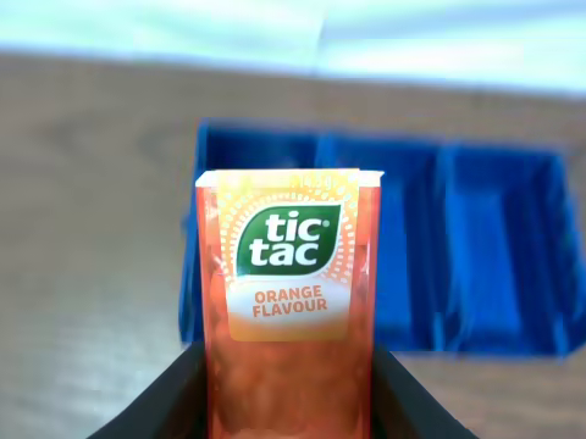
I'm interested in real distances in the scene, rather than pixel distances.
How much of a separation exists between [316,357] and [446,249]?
0.789ft

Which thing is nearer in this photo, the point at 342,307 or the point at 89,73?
the point at 342,307

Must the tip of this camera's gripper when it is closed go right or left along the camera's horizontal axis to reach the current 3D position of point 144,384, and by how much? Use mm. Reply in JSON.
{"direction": "left", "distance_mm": 112}

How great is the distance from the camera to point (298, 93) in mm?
405

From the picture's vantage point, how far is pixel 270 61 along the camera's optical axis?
39.6 centimetres

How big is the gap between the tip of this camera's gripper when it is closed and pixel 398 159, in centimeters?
25.7

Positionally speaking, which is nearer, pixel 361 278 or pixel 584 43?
pixel 361 278

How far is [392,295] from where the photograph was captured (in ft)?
1.128

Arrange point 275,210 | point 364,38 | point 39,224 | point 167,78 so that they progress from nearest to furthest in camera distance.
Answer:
point 275,210 → point 39,224 → point 364,38 → point 167,78

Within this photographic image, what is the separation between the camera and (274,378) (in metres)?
0.080

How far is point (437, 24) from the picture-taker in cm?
34.8

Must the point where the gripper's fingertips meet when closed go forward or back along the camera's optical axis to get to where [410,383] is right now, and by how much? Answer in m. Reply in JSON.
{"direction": "back", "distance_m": 0.023}

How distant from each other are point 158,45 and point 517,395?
0.454 m

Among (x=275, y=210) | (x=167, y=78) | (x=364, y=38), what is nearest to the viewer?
(x=275, y=210)

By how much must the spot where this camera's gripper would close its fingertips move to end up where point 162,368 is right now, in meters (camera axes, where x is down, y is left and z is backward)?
(0.082, 0.100, -0.211)

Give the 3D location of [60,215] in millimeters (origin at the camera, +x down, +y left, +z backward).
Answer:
(-4, 201, -335)

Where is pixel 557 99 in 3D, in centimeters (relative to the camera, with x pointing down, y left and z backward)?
(-13.2, -29.0, -44.1)

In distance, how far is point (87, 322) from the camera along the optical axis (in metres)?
0.310

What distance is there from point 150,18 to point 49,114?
131mm

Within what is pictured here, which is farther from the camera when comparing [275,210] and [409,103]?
[409,103]

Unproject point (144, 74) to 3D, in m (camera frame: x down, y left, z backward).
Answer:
(-0.144, 0.148, -0.389)

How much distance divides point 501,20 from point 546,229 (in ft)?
0.597

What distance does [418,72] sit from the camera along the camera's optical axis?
40.9 centimetres

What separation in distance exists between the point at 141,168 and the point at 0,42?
7.87 inches

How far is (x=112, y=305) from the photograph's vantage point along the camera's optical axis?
317 mm

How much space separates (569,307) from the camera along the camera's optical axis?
0.984 ft

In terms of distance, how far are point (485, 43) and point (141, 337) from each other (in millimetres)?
398
